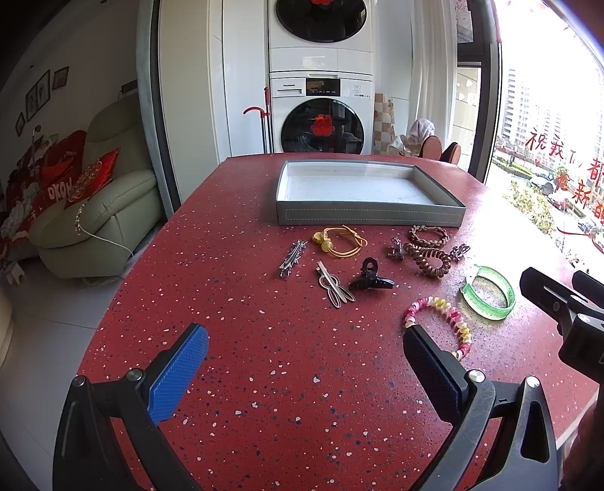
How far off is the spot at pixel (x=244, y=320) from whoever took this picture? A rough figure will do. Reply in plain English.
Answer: Its depth is about 195 millimetres.
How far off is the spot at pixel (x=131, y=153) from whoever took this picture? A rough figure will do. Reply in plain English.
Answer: Its depth is about 990 millimetres.
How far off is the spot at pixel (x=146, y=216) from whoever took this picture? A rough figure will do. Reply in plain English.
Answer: Its depth is about 994 millimetres.
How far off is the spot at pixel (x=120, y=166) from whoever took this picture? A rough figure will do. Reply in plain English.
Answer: Its depth is about 1017 millimetres.
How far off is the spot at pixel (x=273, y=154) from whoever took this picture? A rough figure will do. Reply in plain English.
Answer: Its depth is about 638 millimetres.
